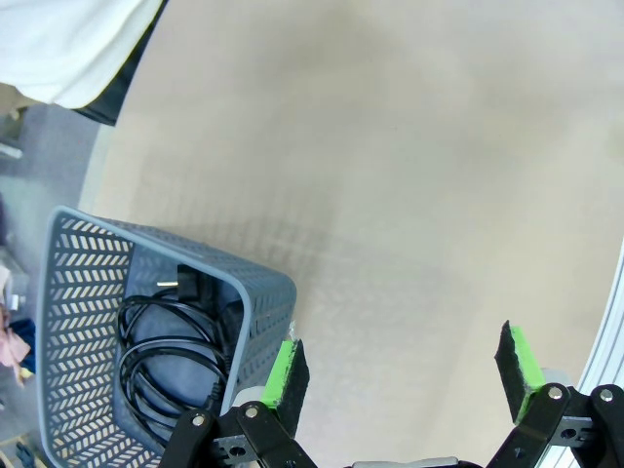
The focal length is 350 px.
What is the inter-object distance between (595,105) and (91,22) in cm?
57.9

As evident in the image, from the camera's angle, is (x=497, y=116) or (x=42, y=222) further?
(x=42, y=222)

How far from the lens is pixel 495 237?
288 millimetres

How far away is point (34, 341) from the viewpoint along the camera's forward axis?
1612 millimetres

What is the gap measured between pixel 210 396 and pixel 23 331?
7.010 feet

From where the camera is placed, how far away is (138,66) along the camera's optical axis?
1.277ft

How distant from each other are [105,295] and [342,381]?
270 mm

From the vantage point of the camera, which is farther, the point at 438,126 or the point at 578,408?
the point at 438,126

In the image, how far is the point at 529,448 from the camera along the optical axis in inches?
2.46

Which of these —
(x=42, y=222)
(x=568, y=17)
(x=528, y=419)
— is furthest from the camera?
(x=42, y=222)

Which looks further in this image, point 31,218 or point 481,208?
point 31,218

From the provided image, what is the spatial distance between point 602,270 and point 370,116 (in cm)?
27.5

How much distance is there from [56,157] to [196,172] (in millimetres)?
1874

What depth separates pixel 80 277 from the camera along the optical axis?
304 mm

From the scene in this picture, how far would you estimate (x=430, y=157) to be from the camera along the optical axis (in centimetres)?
30.4

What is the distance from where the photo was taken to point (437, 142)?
0.993 feet

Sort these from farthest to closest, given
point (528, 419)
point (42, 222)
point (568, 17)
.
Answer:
point (42, 222)
point (568, 17)
point (528, 419)

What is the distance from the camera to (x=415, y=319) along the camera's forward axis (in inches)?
11.95

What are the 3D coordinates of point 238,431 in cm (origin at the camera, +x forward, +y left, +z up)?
(8.9, 2.1, -5.5)

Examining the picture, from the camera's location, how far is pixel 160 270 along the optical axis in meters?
0.361

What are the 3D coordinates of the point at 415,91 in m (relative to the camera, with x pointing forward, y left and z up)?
(0.308, -0.098, 0.142)

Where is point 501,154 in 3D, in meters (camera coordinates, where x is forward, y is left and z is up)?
(0.288, -0.174, 0.078)

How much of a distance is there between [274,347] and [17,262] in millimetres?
2324
